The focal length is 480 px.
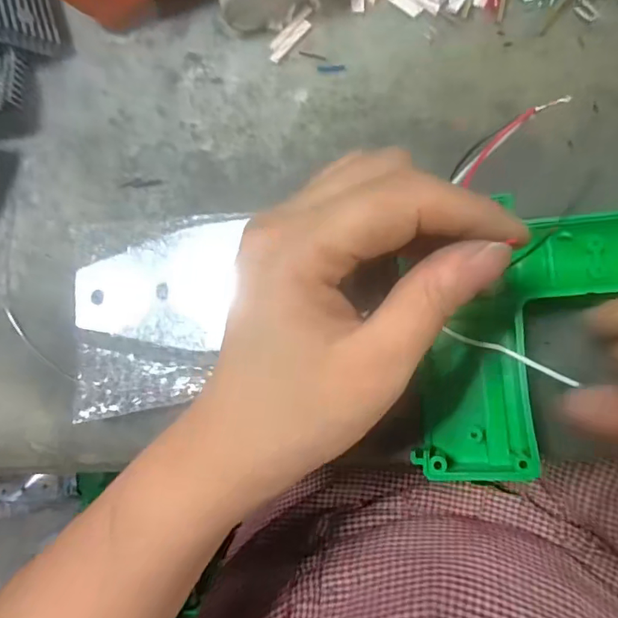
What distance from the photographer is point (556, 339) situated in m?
0.217

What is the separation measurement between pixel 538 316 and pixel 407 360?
4.49 inches

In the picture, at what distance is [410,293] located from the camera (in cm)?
14.0

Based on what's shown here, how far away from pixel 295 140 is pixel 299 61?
4.5 cm

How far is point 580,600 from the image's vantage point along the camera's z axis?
11.55 inches

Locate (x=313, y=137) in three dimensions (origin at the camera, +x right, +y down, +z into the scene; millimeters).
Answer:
(3, -89, 248)

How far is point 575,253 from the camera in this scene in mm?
199

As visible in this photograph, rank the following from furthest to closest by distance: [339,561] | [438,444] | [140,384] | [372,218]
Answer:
[339,561] > [140,384] > [438,444] > [372,218]

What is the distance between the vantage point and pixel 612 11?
229 mm

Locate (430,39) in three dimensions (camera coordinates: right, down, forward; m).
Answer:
(0.064, -0.141, 0.246)

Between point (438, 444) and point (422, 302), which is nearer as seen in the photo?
point (422, 302)

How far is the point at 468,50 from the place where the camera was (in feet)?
0.793

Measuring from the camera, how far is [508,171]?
22.9cm

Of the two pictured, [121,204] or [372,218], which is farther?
[121,204]

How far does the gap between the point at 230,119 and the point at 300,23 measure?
0.064 m

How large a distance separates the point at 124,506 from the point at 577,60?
0.928ft

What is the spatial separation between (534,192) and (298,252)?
0.157m

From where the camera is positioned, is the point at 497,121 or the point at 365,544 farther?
the point at 365,544

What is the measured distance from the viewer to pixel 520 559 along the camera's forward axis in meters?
0.307

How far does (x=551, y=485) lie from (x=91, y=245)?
1.158 ft

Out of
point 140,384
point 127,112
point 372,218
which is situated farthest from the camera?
point 127,112

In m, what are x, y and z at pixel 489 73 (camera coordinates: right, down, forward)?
(0.092, -0.120, 0.238)

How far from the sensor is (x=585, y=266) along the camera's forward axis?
0.197 m
